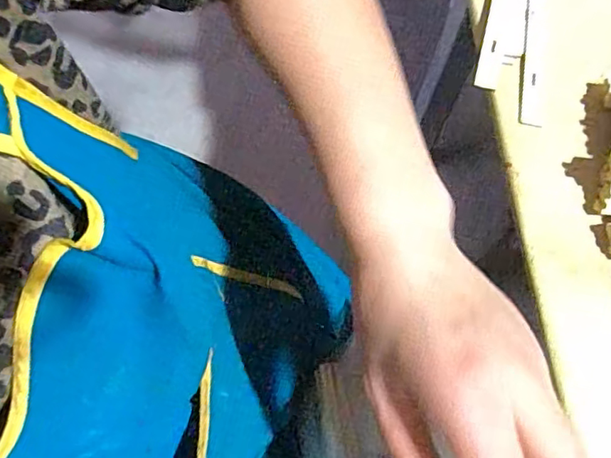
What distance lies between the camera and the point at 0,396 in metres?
0.245

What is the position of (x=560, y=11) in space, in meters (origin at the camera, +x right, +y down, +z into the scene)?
(0.191, -0.162, 0.404)

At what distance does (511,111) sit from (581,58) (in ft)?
0.241

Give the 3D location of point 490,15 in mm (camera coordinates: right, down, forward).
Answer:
(135, -155, 395)

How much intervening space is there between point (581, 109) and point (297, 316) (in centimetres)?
26.0

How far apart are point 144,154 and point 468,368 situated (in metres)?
0.344

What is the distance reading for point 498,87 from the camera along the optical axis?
384 millimetres

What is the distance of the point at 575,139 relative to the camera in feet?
1.232

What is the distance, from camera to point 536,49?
0.391 m

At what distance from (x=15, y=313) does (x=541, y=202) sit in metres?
0.305

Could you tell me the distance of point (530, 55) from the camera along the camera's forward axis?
1.276 ft

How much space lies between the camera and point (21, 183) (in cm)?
24.1

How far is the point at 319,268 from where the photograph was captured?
50.7 centimetres

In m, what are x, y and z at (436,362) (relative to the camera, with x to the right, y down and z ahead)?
(0.054, 0.054, 0.229)

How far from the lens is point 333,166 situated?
27.4 centimetres

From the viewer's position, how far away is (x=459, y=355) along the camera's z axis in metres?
0.225
